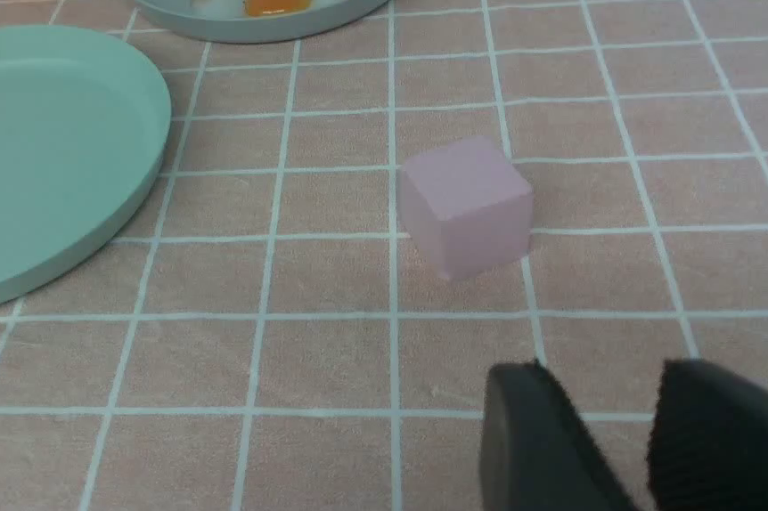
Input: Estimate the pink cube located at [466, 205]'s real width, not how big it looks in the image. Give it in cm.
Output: 5 centimetres
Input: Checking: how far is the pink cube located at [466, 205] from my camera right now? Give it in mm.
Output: 272 millimetres
